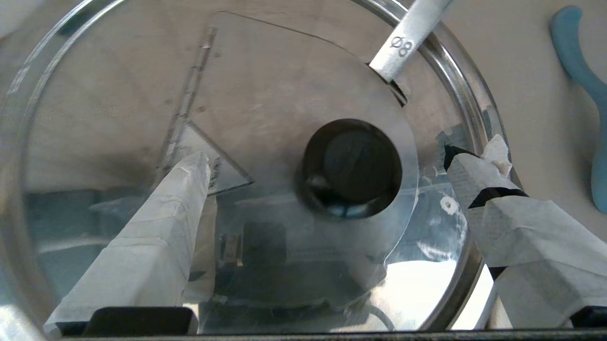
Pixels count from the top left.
[request] Seen from the camera, which is farther off, the surface at (533, 177) or the surface at (531, 282)?
[reply] surface at (533, 177)
[request] Measure the straight-line distance from the surface at (81, 296) to the surface at (539, 126). (Unit: cm) Roughly is fine.
[reply] 25
[request] Estimate the real-world distance between the surface at (554, 69) and the surface at (520, 130). (Unit: cm) Roughly is fine.
[reply] 6
[request] camera to the surface at (539, 126) distance pls
(Unit: cm) Roughly is fine.
[reply] 20
[request] How far away from the viewer does the surface at (520, 130) sit (cm)? Roughly is fine.
[reply] 19
[request] Given the surface at (530, 89) and the surface at (81, 296), return the one farther from the camera.
[reply] surface at (530, 89)
[request] So how far is the surface at (531, 282) from the surface at (530, 89) (cm)? Roughly is fine.
[reply] 18
